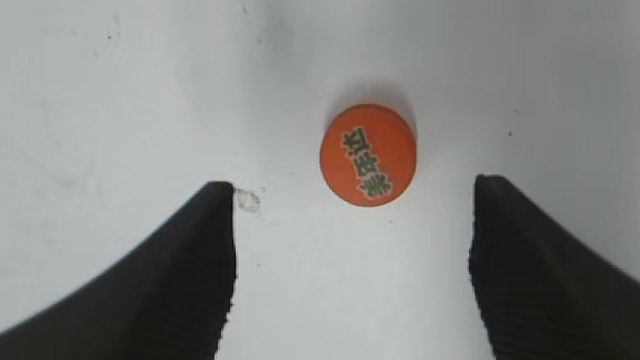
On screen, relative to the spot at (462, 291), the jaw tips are higher.
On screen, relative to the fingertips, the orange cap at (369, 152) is higher.
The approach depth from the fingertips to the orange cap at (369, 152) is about 35 mm.
